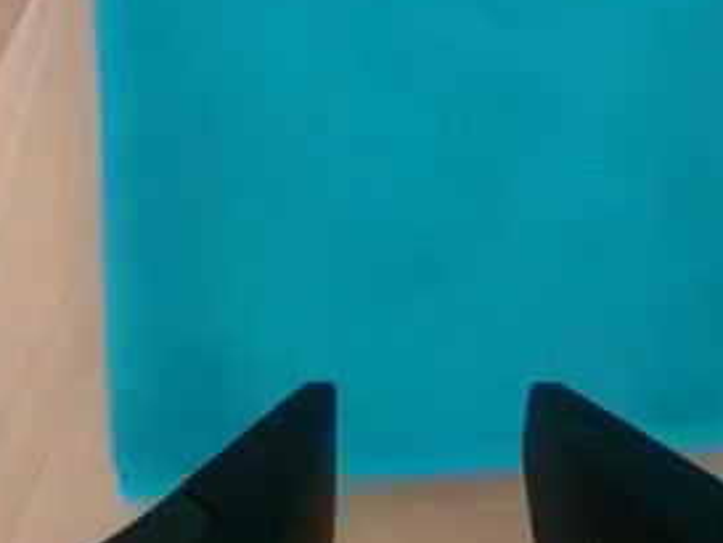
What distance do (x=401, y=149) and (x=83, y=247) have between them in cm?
6.5

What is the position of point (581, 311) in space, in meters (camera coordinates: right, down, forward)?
(0.041, 0.007, 0.159)

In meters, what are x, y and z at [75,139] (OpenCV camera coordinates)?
(-0.058, -0.027, 0.173)

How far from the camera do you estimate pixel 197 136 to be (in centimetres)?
17.1

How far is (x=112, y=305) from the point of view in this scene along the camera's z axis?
0.17 meters

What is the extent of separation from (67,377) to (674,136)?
4.92 inches

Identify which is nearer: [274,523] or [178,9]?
[274,523]

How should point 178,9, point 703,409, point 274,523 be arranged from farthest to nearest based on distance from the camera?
1. point 178,9
2. point 703,409
3. point 274,523

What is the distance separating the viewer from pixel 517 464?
15.5 centimetres

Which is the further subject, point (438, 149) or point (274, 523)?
point (438, 149)

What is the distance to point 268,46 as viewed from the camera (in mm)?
175

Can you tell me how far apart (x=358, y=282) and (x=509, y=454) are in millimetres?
42

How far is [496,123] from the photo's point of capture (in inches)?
6.62

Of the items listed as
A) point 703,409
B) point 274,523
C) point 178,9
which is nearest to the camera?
point 274,523

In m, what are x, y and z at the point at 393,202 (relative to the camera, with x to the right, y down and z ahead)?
(0.006, -0.013, 0.166)

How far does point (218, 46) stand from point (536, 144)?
6.7 cm

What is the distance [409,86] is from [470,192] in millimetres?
25

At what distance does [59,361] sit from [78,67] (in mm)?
61

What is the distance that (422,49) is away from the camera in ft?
0.57

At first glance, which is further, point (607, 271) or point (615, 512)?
point (607, 271)

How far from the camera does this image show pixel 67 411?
16.1 cm

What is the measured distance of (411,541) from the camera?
6.01 inches

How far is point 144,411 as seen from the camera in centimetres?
16.0
